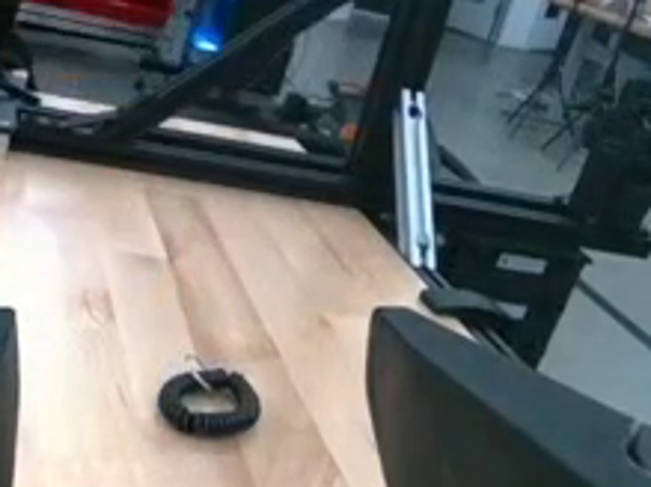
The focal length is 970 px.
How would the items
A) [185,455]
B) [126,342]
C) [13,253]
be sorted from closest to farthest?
[185,455], [126,342], [13,253]

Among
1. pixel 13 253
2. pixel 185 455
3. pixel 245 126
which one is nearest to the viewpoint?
pixel 185 455

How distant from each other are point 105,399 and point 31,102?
399 mm

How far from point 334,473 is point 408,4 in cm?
45.6

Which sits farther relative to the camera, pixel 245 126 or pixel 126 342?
pixel 245 126

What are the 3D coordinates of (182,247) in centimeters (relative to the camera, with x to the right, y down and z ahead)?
(-9.8, 0.3, 65.2)

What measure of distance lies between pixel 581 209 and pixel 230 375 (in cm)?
55.7

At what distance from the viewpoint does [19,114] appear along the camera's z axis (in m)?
0.753

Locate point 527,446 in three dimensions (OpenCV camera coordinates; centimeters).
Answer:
(1.5, 1.5, 7.9)

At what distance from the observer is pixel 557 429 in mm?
80

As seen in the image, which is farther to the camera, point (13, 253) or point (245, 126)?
point (245, 126)

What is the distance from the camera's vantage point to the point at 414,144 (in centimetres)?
81.2

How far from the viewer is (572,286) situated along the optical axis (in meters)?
0.943

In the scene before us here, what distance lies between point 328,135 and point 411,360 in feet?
2.745

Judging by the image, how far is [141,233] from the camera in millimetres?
658

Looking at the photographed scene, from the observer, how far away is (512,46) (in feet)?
14.504

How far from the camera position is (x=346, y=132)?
2.992 ft

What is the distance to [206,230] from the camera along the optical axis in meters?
0.702

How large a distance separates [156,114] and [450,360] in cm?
72.9

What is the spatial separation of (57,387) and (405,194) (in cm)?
41.4

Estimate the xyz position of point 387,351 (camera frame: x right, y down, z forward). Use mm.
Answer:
(6, 11, 104)

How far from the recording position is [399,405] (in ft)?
0.329
